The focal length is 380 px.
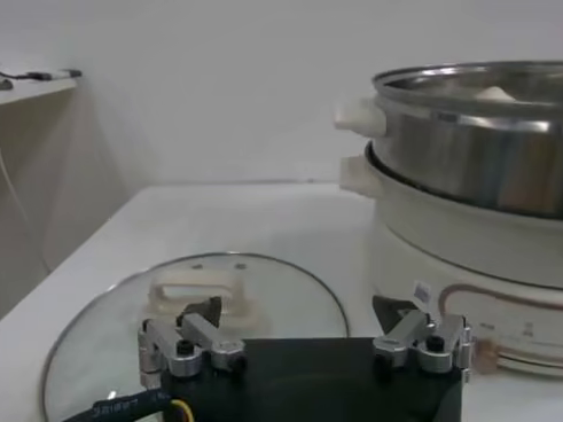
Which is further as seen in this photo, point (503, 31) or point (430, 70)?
point (503, 31)

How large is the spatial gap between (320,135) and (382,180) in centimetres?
36.2

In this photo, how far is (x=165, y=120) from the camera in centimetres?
69.7

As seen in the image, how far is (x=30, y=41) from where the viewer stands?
0.658m

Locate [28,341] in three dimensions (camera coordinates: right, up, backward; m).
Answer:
(-0.256, -0.131, -0.373)

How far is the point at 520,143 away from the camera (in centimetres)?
23.5

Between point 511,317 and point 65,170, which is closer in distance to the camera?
point 511,317

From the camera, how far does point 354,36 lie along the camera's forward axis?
0.612m

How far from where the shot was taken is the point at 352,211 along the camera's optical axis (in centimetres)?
60.3

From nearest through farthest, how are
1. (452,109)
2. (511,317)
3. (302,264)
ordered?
(452,109) → (511,317) → (302,264)

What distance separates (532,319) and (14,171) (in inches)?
35.18

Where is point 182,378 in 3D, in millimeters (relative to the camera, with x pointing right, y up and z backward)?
(-39, -67, -149)

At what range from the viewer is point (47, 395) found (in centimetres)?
31.0

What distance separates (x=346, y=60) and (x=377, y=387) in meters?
0.588

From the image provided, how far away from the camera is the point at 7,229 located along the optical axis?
0.821 meters

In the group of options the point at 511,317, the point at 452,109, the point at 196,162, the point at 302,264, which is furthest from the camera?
the point at 196,162

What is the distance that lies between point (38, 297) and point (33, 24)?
1.620 feet

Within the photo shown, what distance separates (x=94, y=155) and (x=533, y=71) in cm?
72.6

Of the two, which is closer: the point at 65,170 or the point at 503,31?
the point at 503,31

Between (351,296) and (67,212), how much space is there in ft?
2.169

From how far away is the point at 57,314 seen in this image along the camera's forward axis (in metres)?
0.408

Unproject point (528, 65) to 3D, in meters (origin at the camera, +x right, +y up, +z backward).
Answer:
(0.286, 0.168, -0.436)

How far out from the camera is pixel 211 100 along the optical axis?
0.676 metres
